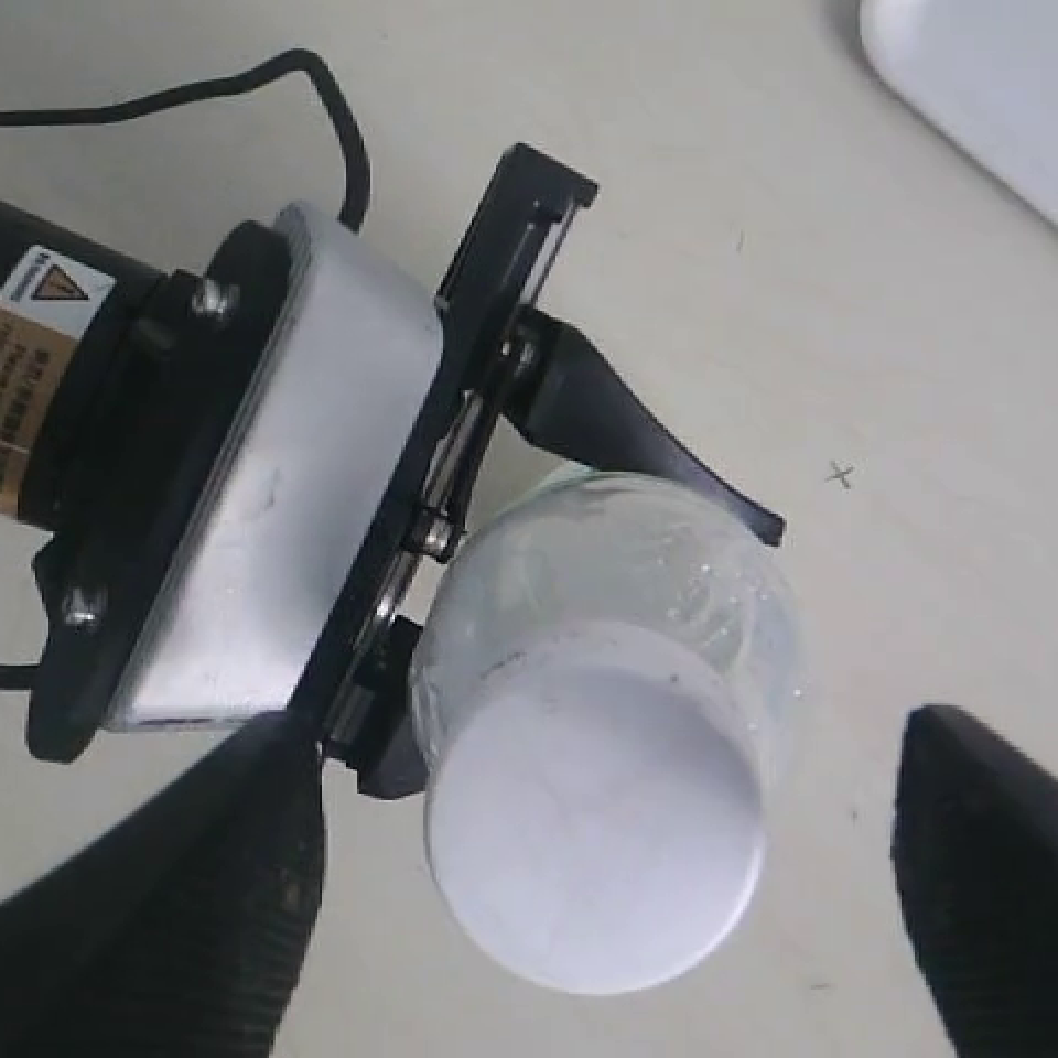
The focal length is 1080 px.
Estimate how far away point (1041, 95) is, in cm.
35.2
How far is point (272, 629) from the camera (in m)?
0.150
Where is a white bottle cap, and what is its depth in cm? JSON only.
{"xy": [596, 821], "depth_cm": 12.4}
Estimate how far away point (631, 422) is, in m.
0.225
